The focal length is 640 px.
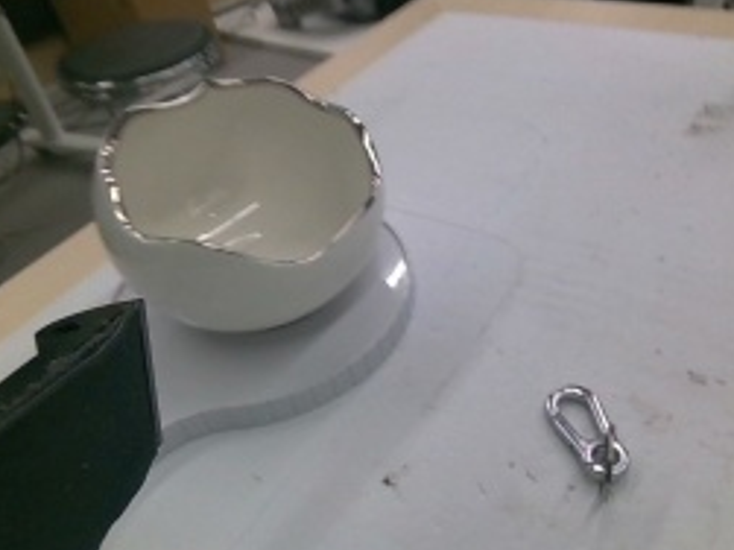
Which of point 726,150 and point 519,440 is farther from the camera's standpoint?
point 726,150

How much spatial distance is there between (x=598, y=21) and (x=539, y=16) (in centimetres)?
6.2

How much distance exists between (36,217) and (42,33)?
0.781m

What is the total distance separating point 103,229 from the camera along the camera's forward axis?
278 mm

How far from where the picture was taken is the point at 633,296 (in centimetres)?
32.4

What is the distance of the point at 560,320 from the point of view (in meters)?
0.317

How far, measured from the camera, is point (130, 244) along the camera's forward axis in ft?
0.867

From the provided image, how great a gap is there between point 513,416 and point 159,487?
0.156 metres

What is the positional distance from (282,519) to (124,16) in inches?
86.30

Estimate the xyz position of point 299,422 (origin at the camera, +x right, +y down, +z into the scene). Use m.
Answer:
(-0.030, 0.067, 0.289)

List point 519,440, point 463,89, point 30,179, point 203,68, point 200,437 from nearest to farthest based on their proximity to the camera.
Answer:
1. point 519,440
2. point 200,437
3. point 463,89
4. point 203,68
5. point 30,179

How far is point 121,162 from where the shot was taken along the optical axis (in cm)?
29.3

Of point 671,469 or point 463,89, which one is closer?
point 671,469

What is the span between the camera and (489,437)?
270mm

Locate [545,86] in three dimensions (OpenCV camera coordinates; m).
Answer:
(0.147, -0.155, 0.521)

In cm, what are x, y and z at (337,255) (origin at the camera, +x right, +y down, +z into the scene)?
(-1.3, -0.8, 28.0)

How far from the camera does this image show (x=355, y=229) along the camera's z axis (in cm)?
28.2

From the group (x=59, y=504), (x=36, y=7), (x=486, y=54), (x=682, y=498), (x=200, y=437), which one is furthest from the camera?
(x=36, y=7)

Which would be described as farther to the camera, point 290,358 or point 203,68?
point 203,68

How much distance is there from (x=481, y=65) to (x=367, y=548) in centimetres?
44.9

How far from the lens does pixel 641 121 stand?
1.504 feet

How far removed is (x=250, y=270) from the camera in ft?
0.854

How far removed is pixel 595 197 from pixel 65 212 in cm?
170.0
